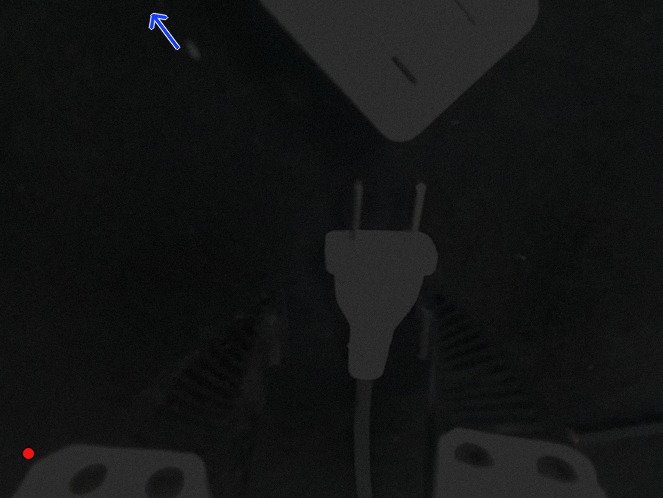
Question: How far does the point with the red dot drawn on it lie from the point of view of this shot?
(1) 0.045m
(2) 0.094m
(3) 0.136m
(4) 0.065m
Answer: (3) 0.136m

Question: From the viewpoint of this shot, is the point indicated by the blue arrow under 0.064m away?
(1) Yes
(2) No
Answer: (2) No

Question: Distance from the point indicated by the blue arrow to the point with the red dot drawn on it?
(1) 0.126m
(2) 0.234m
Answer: (1) 0.126m

